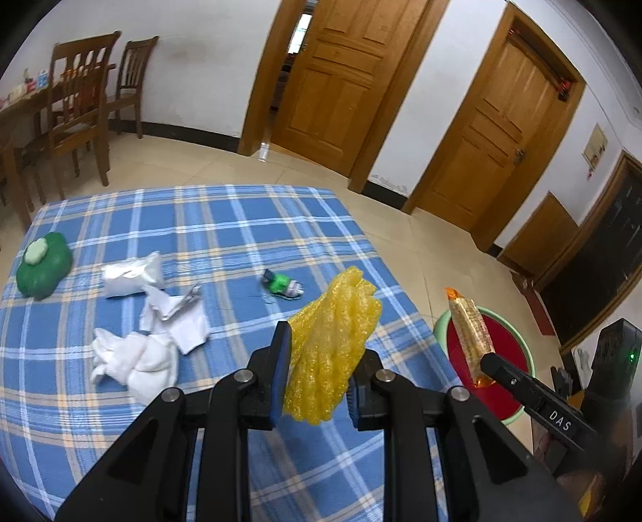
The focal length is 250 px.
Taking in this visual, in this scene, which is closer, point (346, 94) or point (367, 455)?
point (367, 455)

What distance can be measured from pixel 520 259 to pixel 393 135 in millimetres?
1793

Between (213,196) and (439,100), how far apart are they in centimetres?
159.2

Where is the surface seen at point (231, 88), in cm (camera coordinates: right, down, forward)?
(-60.4, -122.9, 131.8)

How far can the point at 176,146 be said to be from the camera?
1516 mm

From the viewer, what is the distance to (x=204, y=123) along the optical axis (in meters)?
1.513

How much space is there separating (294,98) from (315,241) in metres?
1.868

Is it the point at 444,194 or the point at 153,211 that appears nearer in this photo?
the point at 153,211

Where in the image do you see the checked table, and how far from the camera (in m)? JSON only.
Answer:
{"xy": [120, 225], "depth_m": 0.246}

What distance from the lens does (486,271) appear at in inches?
66.60

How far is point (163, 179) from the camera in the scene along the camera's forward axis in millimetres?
1213

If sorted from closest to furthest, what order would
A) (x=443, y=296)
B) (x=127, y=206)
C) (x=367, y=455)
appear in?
1. (x=367, y=455)
2. (x=127, y=206)
3. (x=443, y=296)

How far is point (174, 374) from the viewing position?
6.08 inches

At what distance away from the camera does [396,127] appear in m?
1.387

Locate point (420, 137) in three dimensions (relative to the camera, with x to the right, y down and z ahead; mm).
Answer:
(692, -861, 1403)

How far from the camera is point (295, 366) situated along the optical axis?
3.88 inches

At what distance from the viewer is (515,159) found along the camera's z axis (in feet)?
4.894

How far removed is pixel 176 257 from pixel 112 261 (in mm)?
83
